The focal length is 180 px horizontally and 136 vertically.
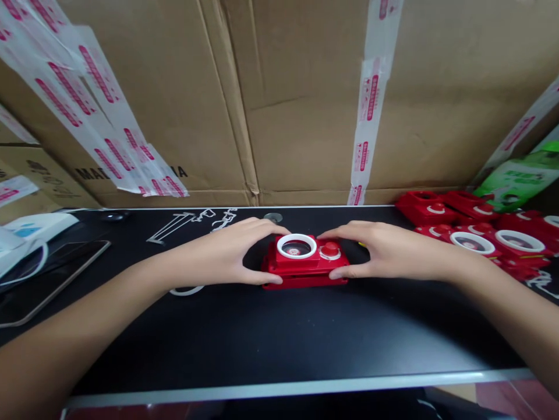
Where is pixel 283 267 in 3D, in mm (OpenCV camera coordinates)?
(6, 97, 234)

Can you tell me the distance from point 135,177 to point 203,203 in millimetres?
154

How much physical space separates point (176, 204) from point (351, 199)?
46.3cm

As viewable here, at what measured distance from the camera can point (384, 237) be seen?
202 mm

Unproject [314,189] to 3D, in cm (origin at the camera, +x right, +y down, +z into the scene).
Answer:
(8.9, -6.8, 44.5)

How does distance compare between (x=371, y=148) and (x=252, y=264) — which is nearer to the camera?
(x=252, y=264)

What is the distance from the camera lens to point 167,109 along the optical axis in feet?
1.128

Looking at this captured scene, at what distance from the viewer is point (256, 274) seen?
0.726 ft

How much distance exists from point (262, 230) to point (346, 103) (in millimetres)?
329

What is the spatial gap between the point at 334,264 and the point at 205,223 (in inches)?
12.28

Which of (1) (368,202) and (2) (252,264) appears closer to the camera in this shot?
(2) (252,264)

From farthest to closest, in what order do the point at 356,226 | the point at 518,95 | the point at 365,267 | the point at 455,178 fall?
the point at 455,178, the point at 518,95, the point at 356,226, the point at 365,267

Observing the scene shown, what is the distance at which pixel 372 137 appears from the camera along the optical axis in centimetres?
35.4

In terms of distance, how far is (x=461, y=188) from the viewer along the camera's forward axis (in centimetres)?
43.0

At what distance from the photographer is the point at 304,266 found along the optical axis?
9.26 inches

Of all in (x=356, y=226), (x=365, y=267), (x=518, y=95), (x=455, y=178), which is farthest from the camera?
(x=455, y=178)

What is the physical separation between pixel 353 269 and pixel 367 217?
1.119 ft

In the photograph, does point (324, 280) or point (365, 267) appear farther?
point (324, 280)

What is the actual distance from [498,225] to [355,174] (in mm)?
353

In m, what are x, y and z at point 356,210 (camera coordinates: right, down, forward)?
(0.220, 0.001, 0.498)

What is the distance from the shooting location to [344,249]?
282mm

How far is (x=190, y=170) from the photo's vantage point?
42.6 centimetres

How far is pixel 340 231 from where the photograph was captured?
0.243 meters
